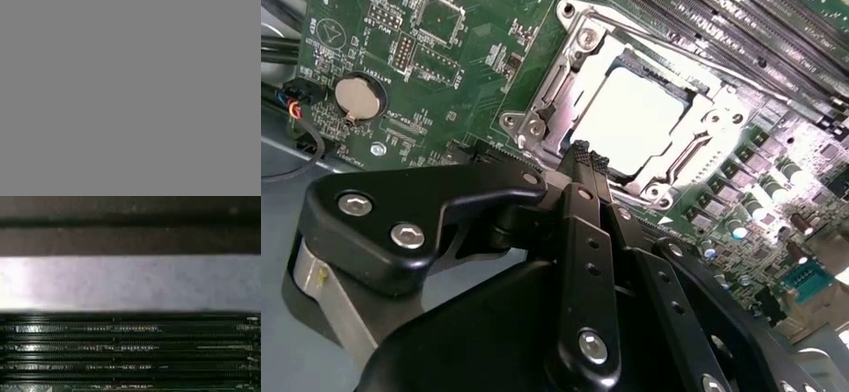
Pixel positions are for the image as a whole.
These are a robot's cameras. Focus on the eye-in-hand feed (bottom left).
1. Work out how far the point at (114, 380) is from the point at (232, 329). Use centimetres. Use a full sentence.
The distance from the point at (114, 380) to the point at (232, 329) is 6.7 centimetres.
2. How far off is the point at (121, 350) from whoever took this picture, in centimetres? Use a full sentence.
The estimated depth of the point at (121, 350) from the camera is 19.0 centimetres.
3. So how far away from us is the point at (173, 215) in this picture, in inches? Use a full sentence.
The point at (173, 215) is at a depth of 1.6 inches.
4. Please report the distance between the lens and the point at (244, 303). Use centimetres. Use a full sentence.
The point at (244, 303) lies at roughly 4.1 centimetres from the camera.
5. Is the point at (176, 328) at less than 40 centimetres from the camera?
yes
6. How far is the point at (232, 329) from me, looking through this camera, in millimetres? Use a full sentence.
Looking through the camera, the point at (232, 329) is about 183 millimetres away.
